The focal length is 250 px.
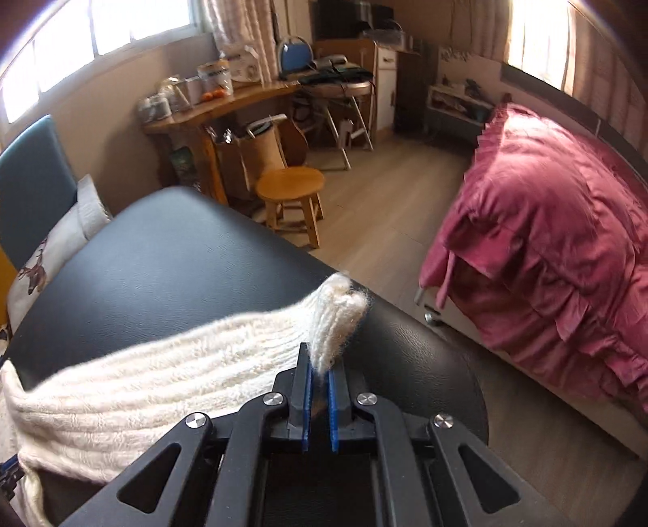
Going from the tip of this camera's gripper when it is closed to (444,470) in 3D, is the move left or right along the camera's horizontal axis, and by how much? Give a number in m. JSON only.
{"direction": "right", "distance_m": 0.034}

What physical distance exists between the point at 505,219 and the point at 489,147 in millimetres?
375

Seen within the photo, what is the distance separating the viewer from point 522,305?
38.1cm

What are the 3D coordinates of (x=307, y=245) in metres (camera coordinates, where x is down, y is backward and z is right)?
(-0.138, -0.938, -0.038)

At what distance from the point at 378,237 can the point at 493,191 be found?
630 mm

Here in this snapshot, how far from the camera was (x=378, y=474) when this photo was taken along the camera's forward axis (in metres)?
0.051

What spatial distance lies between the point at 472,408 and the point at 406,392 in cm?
5.4

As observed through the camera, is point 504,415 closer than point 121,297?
No

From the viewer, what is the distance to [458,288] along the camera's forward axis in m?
0.495

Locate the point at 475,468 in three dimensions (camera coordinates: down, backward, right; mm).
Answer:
(54, -46, 46)

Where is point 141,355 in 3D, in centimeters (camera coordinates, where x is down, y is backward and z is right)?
(6.2, -16.6, -14.9)

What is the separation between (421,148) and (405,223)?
89.2 centimetres

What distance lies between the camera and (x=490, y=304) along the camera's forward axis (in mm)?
446

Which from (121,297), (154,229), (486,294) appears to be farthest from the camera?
(486,294)

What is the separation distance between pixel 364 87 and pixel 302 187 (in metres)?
0.705

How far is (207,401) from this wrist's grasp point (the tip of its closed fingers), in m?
0.089

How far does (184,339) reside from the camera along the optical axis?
17.4cm

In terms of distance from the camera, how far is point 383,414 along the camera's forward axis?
2.79 inches

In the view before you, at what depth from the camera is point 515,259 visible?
0.335 m

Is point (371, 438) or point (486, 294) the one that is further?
point (486, 294)

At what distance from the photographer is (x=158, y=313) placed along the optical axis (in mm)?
192

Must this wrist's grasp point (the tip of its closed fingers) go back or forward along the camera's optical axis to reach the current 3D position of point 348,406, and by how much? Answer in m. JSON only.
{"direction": "back", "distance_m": 0.052}

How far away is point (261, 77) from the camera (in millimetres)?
816

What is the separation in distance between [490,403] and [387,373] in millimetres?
637

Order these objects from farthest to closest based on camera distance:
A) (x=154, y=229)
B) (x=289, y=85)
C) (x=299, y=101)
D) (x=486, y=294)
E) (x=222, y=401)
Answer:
(x=299, y=101), (x=289, y=85), (x=486, y=294), (x=154, y=229), (x=222, y=401)

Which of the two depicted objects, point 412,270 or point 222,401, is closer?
point 222,401

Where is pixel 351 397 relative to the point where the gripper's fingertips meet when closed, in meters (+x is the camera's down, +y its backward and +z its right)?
(0.005, 0.046, 0.011)
